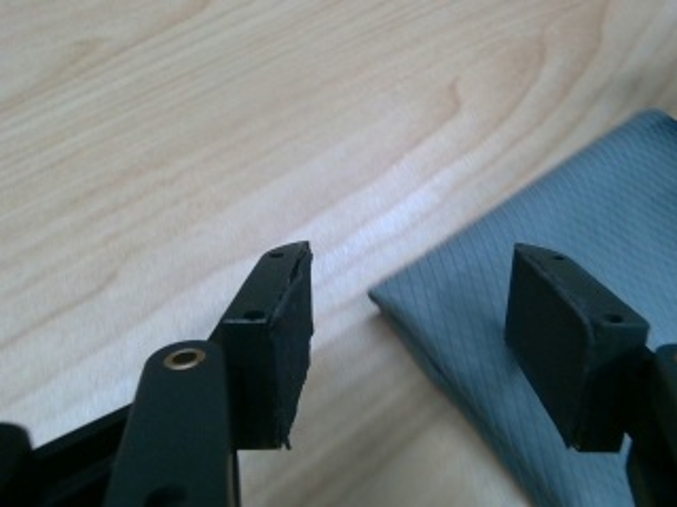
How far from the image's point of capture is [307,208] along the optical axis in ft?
0.47

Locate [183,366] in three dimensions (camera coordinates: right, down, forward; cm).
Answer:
(-2.2, 1.6, 6.6)

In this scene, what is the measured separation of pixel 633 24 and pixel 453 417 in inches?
7.57

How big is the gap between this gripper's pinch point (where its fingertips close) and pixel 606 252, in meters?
0.06

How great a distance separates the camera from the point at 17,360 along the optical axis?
11.8 cm

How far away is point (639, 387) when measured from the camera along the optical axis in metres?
0.07

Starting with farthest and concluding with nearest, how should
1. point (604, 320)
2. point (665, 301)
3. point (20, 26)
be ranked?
point (20, 26), point (665, 301), point (604, 320)

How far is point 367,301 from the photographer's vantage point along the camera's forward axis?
12.8 centimetres

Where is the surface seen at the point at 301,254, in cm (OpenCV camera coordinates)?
(-0.7, 0.0, 9.4)

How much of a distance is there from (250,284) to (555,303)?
0.05 m

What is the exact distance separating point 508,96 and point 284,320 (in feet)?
0.45

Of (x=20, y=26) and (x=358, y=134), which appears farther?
(x=20, y=26)

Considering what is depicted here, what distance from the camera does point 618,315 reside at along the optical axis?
0.218 feet

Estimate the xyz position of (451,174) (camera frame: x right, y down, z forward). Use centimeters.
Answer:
(3.8, -2.6, 15.0)

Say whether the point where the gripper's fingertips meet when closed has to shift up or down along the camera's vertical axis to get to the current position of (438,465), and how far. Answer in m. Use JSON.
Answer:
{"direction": "down", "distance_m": 0.044}

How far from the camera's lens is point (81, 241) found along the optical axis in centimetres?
13.4

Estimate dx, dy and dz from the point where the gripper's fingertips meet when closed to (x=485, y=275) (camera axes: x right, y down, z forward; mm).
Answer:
(19, -1, -2)

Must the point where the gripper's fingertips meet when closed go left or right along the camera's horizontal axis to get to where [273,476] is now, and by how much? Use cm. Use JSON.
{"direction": "left", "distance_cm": 3.2}

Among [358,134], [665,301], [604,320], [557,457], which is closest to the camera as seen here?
[604,320]

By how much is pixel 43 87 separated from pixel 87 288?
0.273ft

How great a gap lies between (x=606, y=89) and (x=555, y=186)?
66 millimetres

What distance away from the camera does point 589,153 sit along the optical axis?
0.15m

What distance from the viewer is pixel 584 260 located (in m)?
0.12

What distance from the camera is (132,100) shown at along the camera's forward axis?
162mm

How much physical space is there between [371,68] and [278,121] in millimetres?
44

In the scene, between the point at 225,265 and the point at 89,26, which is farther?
the point at 89,26

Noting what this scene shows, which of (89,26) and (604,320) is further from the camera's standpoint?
(89,26)
